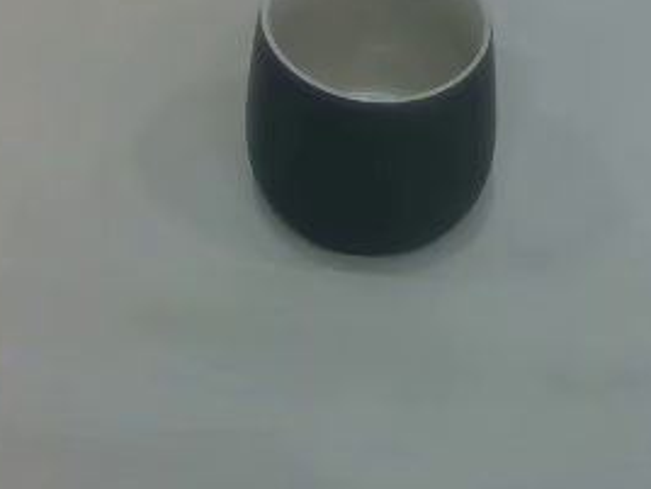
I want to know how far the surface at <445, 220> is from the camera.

Approximately 560mm

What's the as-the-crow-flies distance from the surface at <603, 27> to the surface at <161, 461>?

Approximately 267mm

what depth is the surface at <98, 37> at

Approximately 622mm

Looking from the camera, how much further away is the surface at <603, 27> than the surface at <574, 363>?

Approximately 96mm

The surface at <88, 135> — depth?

Approximately 593mm

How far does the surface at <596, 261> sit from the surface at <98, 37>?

Approximately 222mm

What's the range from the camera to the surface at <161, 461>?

Approximately 510mm

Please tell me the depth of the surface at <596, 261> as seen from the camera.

Approximately 558mm

